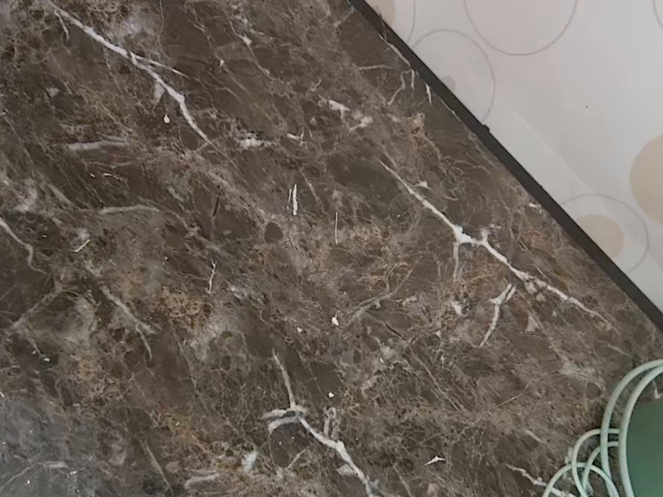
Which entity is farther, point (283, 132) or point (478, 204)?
point (478, 204)

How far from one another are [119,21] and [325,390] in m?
0.332

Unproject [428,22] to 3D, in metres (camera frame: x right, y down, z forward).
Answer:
(0.100, -0.210, 0.514)

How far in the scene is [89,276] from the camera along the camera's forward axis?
1.189ft

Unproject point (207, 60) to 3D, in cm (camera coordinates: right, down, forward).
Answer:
(-10.6, -14.9, 44.6)

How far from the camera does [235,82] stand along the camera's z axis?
446 millimetres

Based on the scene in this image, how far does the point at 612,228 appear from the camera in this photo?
1.675ft

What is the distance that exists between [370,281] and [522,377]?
16.4cm

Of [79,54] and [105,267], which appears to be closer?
[105,267]

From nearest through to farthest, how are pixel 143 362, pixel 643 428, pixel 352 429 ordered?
pixel 143 362 → pixel 352 429 → pixel 643 428

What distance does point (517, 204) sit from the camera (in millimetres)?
491

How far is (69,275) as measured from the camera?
0.359m

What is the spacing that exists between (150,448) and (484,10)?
1.478 ft

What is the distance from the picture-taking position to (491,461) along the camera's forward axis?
39.7cm

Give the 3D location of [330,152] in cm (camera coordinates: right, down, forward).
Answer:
(0.0, -7.8, 45.0)

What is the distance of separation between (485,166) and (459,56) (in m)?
0.110

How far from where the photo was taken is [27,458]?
1.034 feet

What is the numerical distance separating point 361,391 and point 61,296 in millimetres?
232

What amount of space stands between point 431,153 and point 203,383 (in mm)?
289

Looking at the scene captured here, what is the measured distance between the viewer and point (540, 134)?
1.658 ft

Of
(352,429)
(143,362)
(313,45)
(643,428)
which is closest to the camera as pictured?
(143,362)

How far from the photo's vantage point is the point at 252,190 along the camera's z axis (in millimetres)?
419
